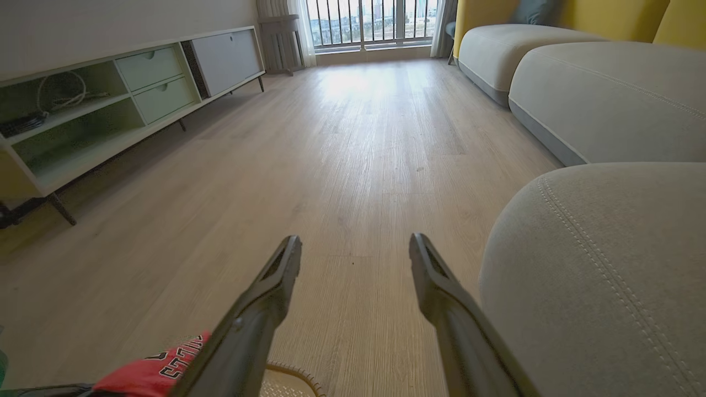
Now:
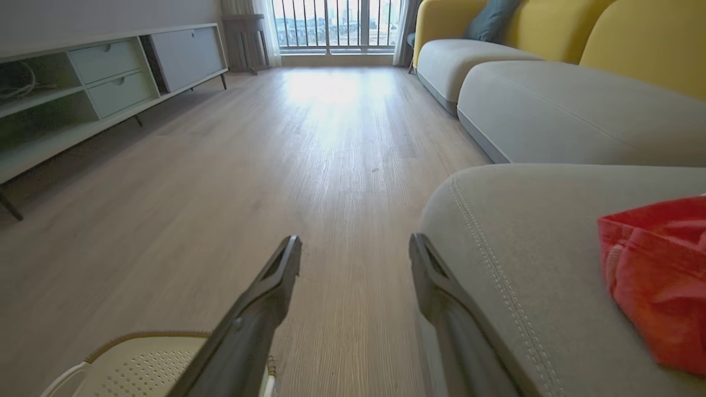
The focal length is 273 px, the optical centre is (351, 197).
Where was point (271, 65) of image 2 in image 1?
[306, 65]
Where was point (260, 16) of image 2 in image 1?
[295, 17]
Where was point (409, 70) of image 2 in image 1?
[449, 61]
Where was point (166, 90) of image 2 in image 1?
[207, 95]
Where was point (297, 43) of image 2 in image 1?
[331, 41]
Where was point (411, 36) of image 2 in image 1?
[451, 25]
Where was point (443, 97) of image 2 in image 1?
[491, 87]
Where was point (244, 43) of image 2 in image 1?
[279, 45]
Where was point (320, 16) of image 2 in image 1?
[354, 13]
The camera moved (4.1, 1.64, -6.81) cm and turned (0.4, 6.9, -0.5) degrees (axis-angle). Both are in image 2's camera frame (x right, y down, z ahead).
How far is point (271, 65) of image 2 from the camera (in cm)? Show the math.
Same point in image 1: (306, 65)
Lens distortion: small
Corrected for the turn = (306, 65) rotated by (-0.4, -6.9, 0.5) degrees = (273, 63)
Parallax in x = 273 - 271 = 2 px, too small to triangulate
Estimated depth ~ 325.2 cm
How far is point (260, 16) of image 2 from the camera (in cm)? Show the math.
Same point in image 1: (295, 17)
Lens distortion: small
Corrected for the turn = (295, 17) rotated by (-0.4, -6.9, 0.5) degrees = (262, 13)
Parallax in y = 13 - 16 = -3 px, too small to triangulate
Estimated depth ~ 271.5 cm
